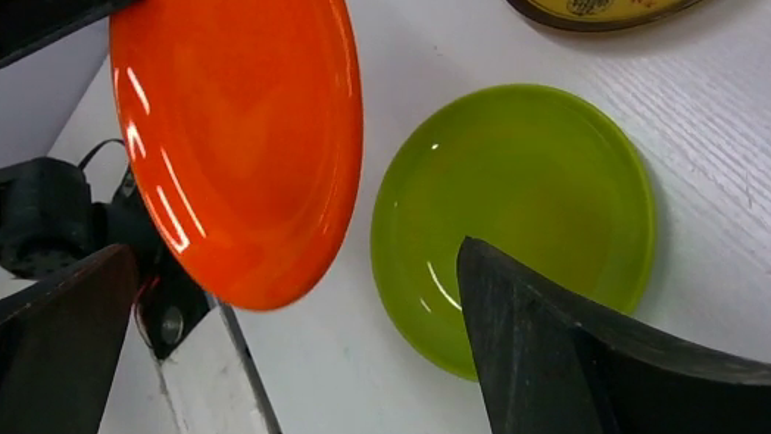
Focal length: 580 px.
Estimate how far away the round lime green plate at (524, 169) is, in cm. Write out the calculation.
True span ~ 14.5 cm
Opposite edges: (375, 278), (642, 164)
Span in the image = sqrt((642 - 375)**2 + (278 - 164)**2) = 290 px
Distance = focal length * true span / span in the image = 580 * 14.5 / 290 = 29.0 cm
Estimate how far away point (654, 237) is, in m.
0.241
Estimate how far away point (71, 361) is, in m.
0.109
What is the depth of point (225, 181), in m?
0.216
